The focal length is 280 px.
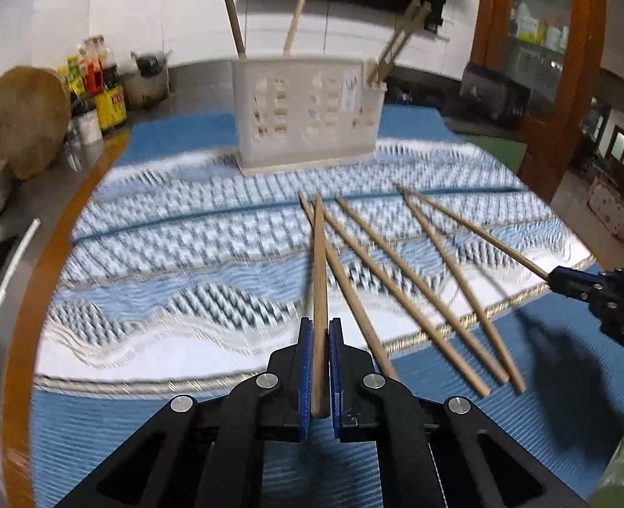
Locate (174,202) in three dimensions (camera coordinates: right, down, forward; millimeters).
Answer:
(-150, -56, 272)

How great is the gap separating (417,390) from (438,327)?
0.180 feet

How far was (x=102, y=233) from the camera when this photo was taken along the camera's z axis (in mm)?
234

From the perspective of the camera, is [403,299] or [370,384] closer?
[370,384]

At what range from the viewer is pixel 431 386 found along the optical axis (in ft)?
0.50

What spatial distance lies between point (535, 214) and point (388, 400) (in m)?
0.42

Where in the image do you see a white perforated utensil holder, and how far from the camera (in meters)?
[307,116], 0.293 meters

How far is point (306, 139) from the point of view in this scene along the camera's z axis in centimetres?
31.5

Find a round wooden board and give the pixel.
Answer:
[20,121]

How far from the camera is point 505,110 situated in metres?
0.84

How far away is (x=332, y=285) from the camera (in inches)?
8.24

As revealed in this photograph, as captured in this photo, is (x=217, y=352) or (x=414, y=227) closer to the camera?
(x=217, y=352)

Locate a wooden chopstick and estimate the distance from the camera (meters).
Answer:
(319, 280), 0.195 meters

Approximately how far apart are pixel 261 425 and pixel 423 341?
0.15 meters

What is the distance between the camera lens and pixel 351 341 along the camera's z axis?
17.7 cm

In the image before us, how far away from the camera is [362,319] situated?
18.7cm

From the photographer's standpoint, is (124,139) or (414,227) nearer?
(414,227)

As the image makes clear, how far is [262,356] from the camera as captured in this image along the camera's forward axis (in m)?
0.17

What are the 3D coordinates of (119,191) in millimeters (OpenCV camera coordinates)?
(-251, -82, 289)

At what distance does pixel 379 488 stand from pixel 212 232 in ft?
0.78
